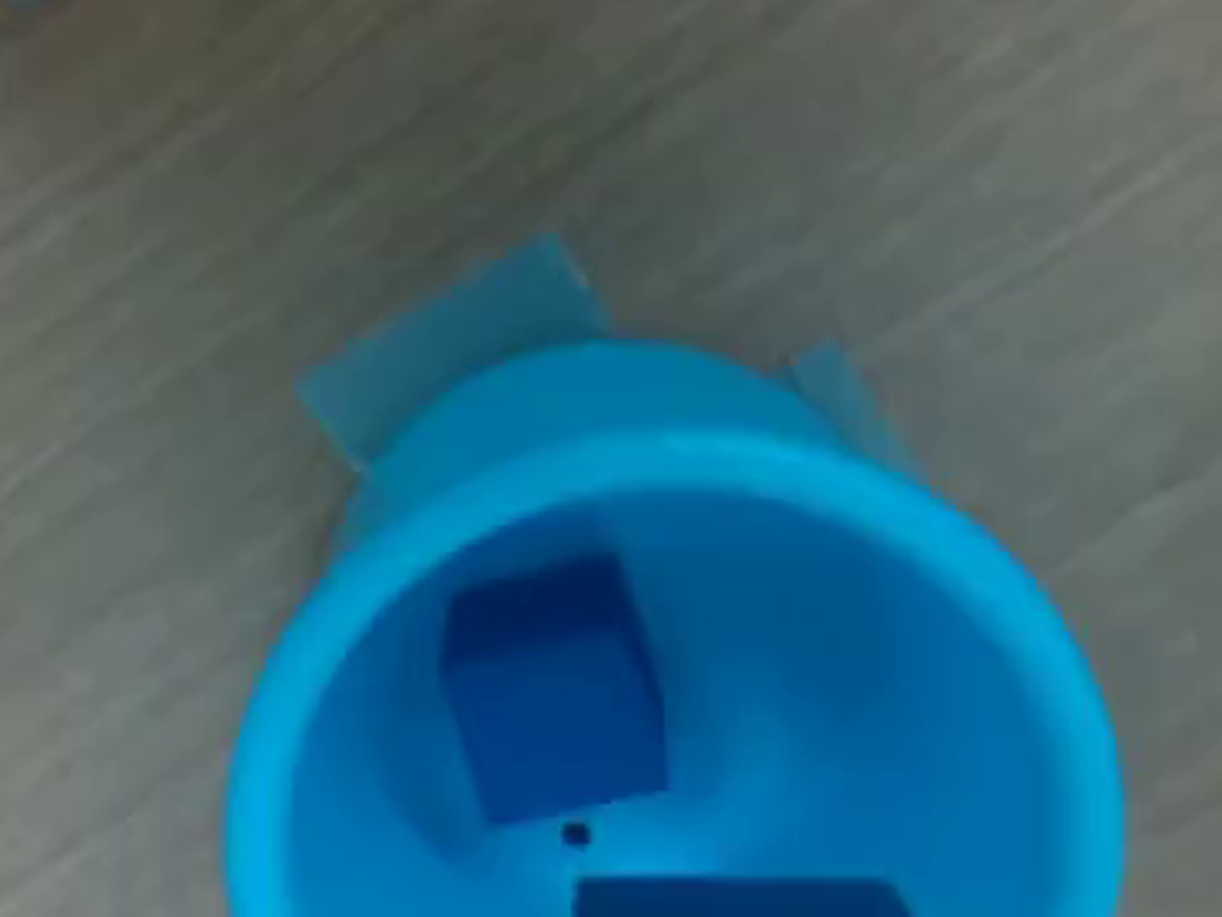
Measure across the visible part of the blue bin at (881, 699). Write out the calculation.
Actual size ~ 9.2 cm
Edge pixels: (232, 801), (1060, 624)
Size in pixels = sqrt((1060 - 232)**2 + (801 - 624)**2) = 847 px
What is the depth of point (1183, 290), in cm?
28.5
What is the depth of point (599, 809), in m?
0.30
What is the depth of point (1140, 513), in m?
0.29
